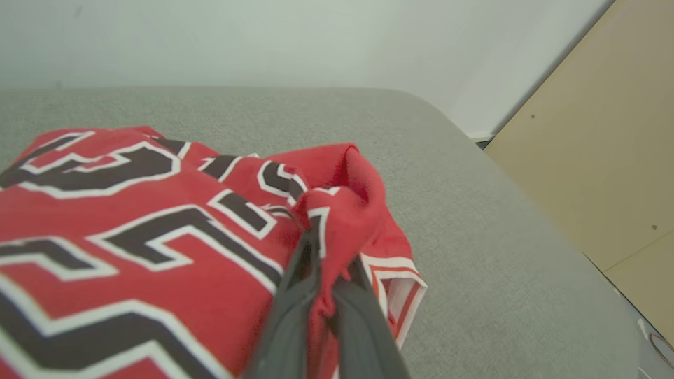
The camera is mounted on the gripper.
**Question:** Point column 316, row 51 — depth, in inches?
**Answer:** 23.4

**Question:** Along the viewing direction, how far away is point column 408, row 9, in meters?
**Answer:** 0.649

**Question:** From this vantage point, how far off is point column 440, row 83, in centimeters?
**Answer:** 88.0

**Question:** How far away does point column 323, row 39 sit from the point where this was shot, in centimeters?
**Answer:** 58.6

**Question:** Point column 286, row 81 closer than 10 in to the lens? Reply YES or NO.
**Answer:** NO

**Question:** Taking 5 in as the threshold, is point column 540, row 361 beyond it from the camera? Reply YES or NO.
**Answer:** YES

